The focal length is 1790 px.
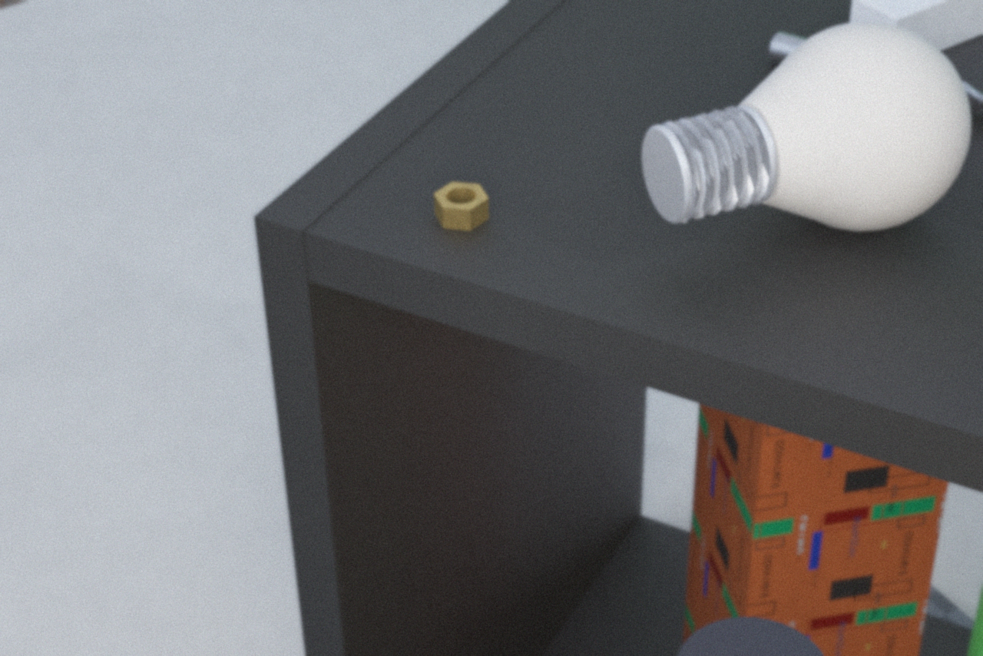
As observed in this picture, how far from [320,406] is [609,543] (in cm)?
29.9

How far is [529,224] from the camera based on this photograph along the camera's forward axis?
1.569 feet

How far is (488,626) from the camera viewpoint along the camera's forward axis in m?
0.682

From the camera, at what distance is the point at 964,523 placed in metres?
0.831

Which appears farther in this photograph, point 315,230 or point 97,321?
point 97,321

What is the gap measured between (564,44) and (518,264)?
122 mm

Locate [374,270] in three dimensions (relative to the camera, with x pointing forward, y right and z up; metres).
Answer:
(0.472, -0.031, 0.015)

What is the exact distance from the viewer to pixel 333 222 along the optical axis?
481 millimetres

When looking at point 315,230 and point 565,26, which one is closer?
point 315,230

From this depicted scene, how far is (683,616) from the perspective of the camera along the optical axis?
0.764m

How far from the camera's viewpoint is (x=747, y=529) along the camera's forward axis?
62.6 centimetres

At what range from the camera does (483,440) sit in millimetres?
627

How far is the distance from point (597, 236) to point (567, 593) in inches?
12.31

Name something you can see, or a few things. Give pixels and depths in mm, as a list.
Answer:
- bulb (824, 136): 439 mm

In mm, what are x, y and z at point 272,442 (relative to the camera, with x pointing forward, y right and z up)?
(888, -109, -57)

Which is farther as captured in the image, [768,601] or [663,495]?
[663,495]

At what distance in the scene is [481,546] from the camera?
653 millimetres

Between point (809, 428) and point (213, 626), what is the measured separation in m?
0.424
